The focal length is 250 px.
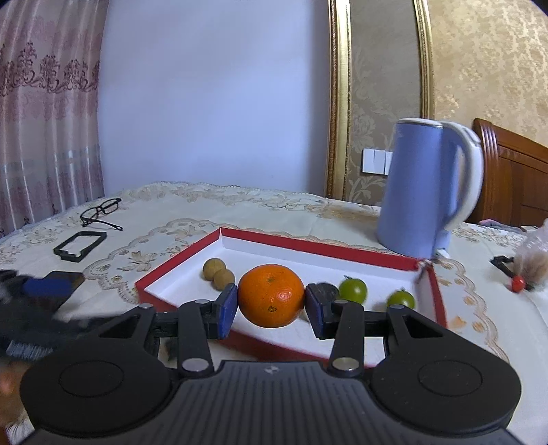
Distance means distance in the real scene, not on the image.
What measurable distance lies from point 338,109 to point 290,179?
35.4 centimetres

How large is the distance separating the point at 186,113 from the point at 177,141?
13.6 cm

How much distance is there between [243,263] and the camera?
14.33 inches

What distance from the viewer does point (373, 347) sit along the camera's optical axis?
20.4cm

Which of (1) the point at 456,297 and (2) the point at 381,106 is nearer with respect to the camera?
(1) the point at 456,297

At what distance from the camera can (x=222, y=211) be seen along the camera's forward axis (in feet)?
1.936

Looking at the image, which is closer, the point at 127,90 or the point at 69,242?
the point at 69,242

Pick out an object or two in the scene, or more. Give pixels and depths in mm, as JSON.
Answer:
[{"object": "orange", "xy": [271, 295], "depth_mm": 125}, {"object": "blue kettle", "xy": [425, 191], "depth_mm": 354}, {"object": "red box", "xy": [178, 257], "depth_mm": 321}]

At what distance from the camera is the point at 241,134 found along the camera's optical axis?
102.9 centimetres

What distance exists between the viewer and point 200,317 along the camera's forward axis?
82 millimetres

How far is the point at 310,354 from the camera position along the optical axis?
175 millimetres

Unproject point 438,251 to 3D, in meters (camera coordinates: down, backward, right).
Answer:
(0.038, -0.365, 0.282)

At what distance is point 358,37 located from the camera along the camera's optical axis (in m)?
0.726

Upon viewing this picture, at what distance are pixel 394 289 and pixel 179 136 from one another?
1.095 meters

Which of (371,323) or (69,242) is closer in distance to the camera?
(371,323)

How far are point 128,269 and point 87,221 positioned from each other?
0.262 metres

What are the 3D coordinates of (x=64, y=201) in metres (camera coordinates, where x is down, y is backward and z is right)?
(-0.148, -1.037, -1.106)

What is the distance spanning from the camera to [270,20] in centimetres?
82.1
